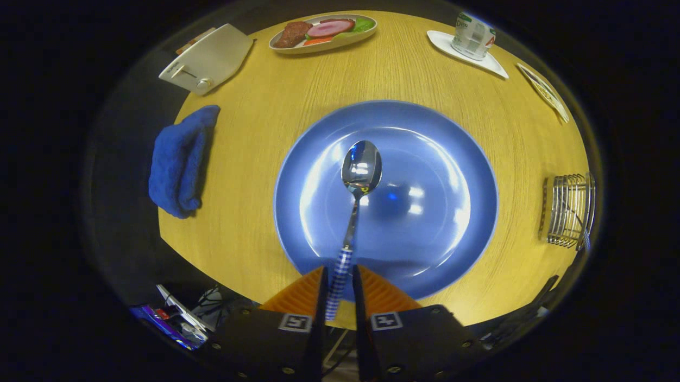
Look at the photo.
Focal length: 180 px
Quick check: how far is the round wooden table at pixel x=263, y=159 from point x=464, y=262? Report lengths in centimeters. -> about 25.4 centimeters
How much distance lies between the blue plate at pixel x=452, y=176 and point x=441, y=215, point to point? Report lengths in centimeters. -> about 4.4 centimeters
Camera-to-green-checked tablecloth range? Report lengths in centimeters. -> I don't see a green-checked tablecloth.
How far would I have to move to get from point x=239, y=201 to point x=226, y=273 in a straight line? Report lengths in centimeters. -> about 14.0 centimeters
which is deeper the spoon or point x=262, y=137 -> point x=262, y=137
